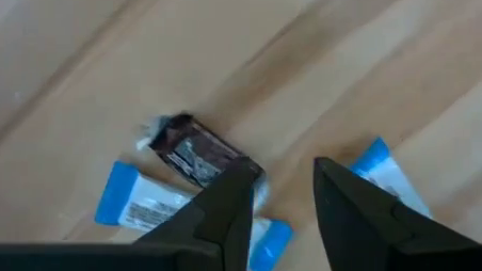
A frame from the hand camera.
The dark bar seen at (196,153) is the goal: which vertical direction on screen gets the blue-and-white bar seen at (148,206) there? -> up
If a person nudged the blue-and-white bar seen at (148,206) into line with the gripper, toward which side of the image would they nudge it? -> right
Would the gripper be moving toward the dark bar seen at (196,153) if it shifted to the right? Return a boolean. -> false
